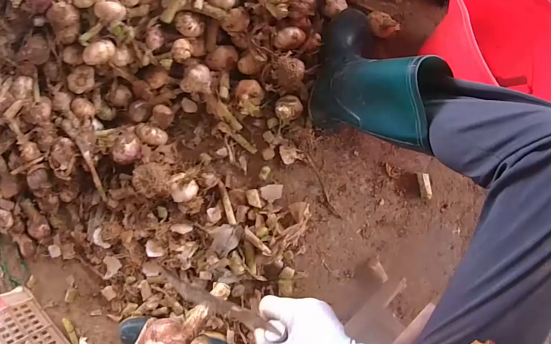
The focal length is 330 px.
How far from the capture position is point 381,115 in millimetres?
426

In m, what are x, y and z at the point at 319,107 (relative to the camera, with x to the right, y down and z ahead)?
(0.074, -0.109, 0.539)

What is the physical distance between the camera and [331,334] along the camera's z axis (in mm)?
299

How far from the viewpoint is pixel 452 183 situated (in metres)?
0.592

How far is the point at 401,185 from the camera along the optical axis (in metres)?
0.589

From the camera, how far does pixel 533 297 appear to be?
0.240 metres

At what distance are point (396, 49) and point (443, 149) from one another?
363 millimetres

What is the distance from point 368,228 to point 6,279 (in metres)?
0.937

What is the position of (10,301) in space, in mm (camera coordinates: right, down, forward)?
(-646, 307, 548)

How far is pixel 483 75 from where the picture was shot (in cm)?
34.1

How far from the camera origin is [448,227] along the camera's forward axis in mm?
583

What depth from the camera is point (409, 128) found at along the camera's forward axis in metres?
0.384

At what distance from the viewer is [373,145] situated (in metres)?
0.590

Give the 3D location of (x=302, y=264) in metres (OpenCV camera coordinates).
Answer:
(0.050, 0.169, 0.579)
